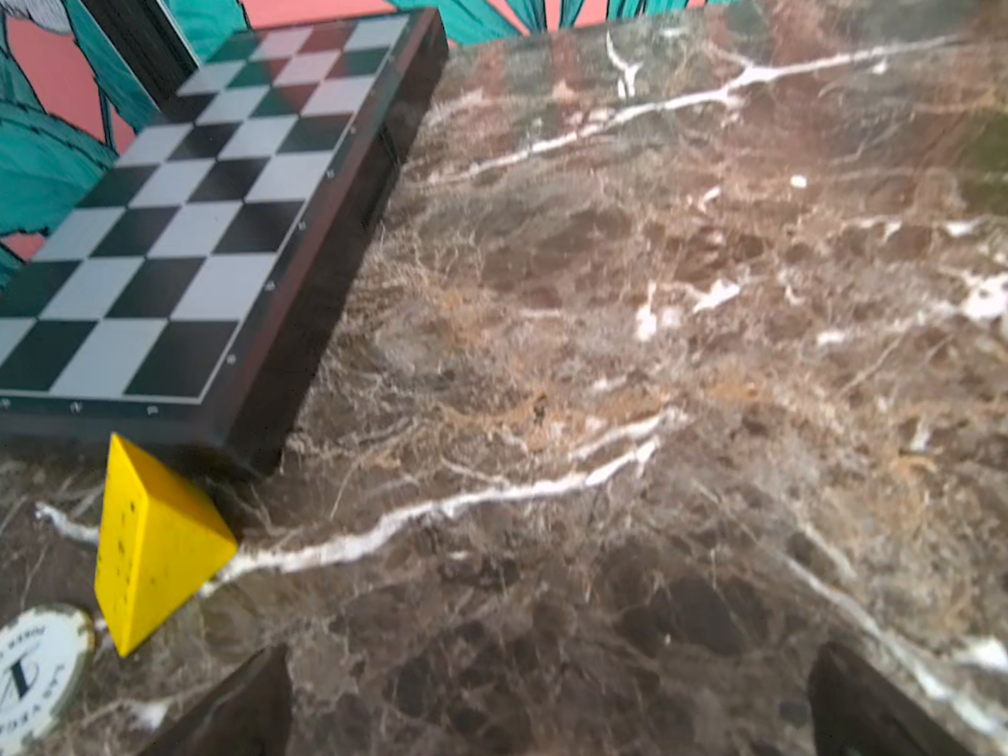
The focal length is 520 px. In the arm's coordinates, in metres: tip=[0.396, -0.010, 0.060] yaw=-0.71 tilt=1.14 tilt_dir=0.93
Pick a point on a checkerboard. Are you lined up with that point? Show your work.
Checkerboard: at (120, 330)
Going straight down, the gripper lands at: (572, 706)
Error right in the picture ~ -0.161 m
Error up in the picture ~ 0.114 m
Picture right, in the arm's axes = (cos(yaw), sin(yaw)) = (cos(-0.71), sin(-0.71)) = (0.758, -0.652)
Picture up, in the arm's axes = (-sin(yaw), cos(yaw)) = (0.652, 0.758)
Move = error right * picture right + error up * picture up = -0.161 * (0.758, -0.652) + 0.114 * (0.652, 0.758) = (-0.048, 0.191) m
Target = tip + move = (0.396, -0.010) + (-0.048, 0.191) = (0.348, 0.181) m
Length of the move = sqrt((-0.048)**2 + 0.191**2) = 0.197 m
Lined up (within 0.02 m)? 0.197 >= 0.02, so no
